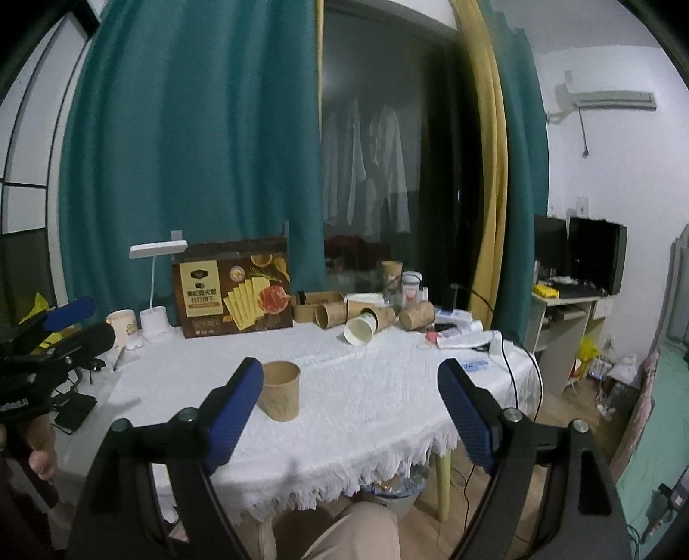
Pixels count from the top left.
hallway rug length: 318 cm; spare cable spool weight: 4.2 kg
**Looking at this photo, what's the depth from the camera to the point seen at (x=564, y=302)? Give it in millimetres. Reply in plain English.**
Depth: 965 mm.

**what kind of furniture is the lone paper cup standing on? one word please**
table

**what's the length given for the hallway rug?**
318 cm

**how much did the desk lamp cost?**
can't tell from a photo

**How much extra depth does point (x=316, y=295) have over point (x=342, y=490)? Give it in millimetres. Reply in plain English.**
That's about 534 mm.

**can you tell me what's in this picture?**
a robot gripper's view of a room with paper cups, a printed box and a small lamp on a table with a white cloth, in front of teal and yellow curtains.

